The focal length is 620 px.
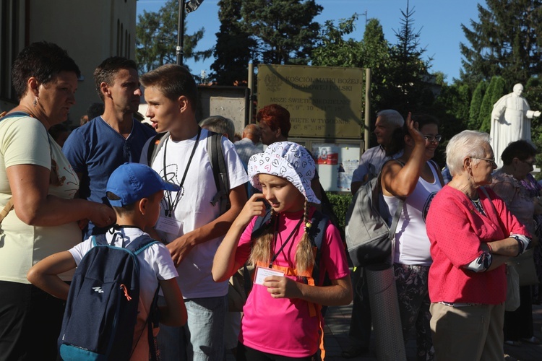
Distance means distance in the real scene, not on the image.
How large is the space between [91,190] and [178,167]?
0.60 m

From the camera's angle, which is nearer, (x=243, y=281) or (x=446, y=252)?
(x=446, y=252)

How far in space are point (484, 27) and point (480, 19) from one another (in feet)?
3.55

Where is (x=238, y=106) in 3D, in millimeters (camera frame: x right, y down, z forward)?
(-605, -1392, 11688)

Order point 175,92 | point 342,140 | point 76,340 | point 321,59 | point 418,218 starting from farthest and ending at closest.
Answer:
point 321,59 → point 342,140 → point 418,218 → point 175,92 → point 76,340

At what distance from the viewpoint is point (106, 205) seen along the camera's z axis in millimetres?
3289

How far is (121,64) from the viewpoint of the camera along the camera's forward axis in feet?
12.6

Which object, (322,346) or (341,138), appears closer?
(322,346)

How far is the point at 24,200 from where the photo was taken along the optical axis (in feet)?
9.27

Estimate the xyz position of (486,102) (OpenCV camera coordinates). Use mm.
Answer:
(12631, -4549, 36406)

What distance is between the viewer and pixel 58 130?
684cm

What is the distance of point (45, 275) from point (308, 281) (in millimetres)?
1158

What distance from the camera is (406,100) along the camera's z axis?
66.5 ft

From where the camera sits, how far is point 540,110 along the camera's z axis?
34.1 meters

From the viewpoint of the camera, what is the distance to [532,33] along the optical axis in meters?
46.2

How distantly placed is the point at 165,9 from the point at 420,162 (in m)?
59.4

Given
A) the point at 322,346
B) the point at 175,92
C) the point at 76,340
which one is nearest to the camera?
the point at 76,340

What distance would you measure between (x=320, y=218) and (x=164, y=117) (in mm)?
1107

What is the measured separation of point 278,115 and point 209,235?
2.84 m

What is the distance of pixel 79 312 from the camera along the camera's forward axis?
8.09ft

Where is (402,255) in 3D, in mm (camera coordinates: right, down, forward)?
(931, 528, 4387)

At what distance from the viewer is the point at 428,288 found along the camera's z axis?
400cm

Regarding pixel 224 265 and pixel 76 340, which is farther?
pixel 224 265
